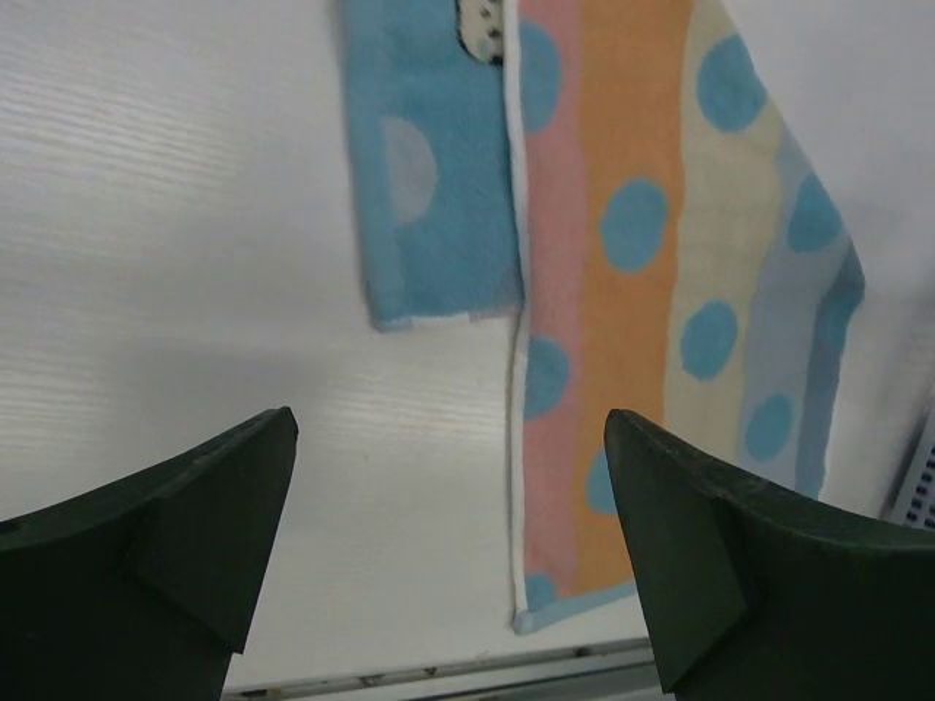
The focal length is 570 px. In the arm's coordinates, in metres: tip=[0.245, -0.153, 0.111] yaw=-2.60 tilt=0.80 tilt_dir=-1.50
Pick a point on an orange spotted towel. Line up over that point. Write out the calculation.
Orange spotted towel: at (693, 276)
Going straight down, the gripper lands at: (354, 355)
Gap right in the image: about 0.186 m
Gap up in the image: about 0.027 m
Image right, in the arm's axes = (cos(yaw), sin(yaw)) = (cos(-2.60), sin(-2.60)) = (-0.857, -0.516)
Image up, in the arm's axes = (-sin(yaw), cos(yaw)) = (0.516, -0.857)
Move = gap right * image right + gap up * image up = 0.186 * (-0.857, -0.516) + 0.027 * (0.516, -0.857) = (-0.145, -0.119) m
Target = tip + move = (0.245, -0.153) + (-0.145, -0.119) = (0.100, -0.272) m
Distance to move = sqrt((-0.145)^2 + (-0.119)^2) = 0.188 m
Lined up before the move (within 0.02 m)? 0.188 >= 0.02, so no
